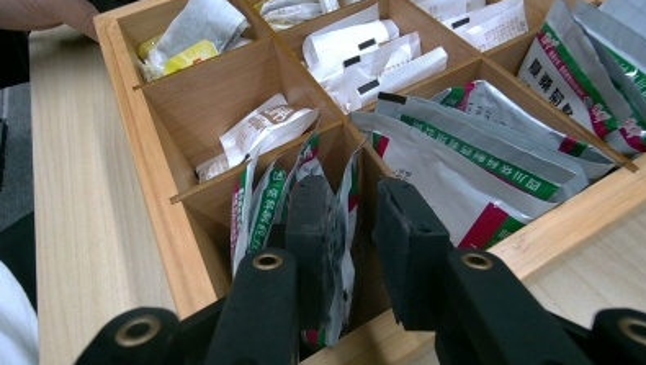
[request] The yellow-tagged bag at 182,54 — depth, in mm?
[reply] 191 mm
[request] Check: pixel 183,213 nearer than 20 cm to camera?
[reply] Yes
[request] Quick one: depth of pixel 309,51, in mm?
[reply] 185 mm
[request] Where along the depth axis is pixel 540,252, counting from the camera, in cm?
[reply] 10.4 cm
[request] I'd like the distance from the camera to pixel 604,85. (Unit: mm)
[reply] 127 mm
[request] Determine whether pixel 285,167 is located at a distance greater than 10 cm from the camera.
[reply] Yes
